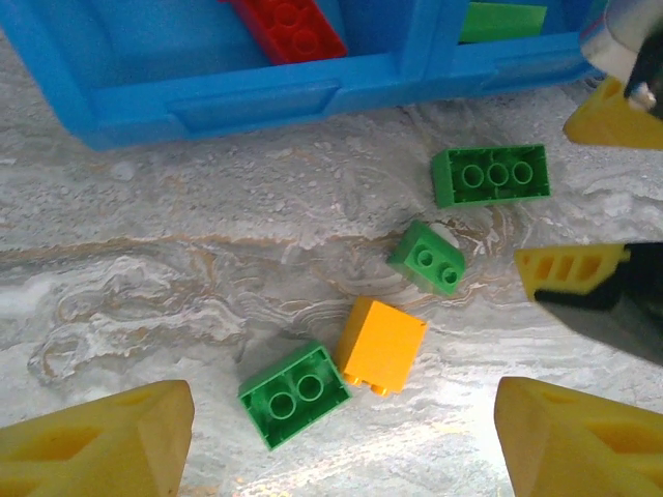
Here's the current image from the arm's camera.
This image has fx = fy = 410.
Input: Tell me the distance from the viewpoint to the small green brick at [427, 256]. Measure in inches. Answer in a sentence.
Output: From the lens, the small green brick at [427, 256] is about 8.3 inches away.
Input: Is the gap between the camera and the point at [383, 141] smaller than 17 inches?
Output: yes
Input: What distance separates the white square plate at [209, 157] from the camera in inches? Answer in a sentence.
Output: I can't see the white square plate here.
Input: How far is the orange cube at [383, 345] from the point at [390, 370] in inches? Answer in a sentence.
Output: The straight-line distance between the orange cube at [383, 345] and the point at [390, 370] is 0.5 inches.
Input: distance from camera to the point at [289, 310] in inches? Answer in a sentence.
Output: The point at [289, 310] has a depth from the camera of 8.8 inches.
